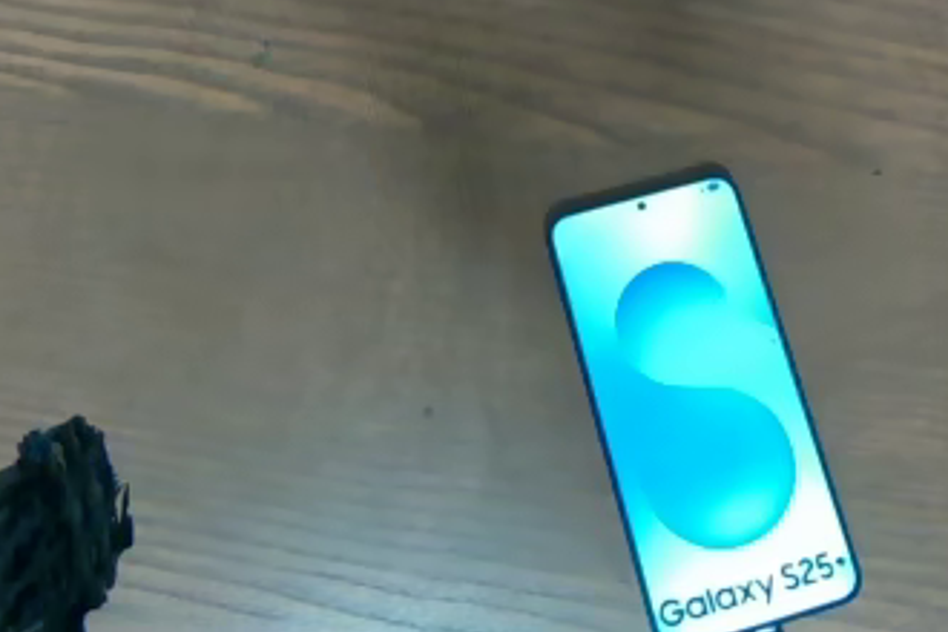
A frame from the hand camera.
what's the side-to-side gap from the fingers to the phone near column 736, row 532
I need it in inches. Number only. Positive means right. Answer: 2.5
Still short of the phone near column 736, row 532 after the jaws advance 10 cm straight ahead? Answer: Yes
